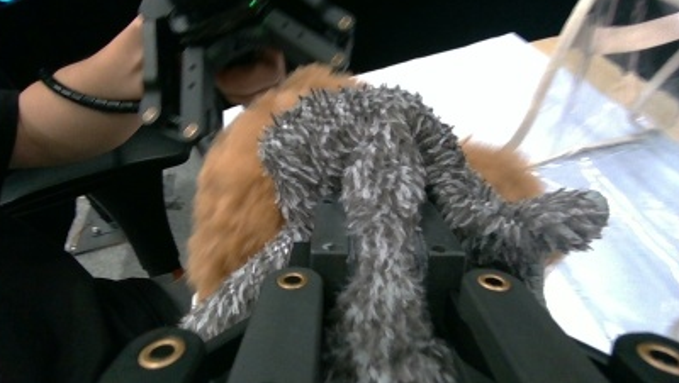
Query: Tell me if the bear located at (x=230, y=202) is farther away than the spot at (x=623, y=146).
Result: No.
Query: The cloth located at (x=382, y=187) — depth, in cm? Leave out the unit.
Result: 9
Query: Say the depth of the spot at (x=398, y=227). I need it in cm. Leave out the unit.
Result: 8
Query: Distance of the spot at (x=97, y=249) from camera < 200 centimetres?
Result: Yes.
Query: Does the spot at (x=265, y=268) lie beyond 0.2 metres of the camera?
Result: No.
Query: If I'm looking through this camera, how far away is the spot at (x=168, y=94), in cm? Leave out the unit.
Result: 18
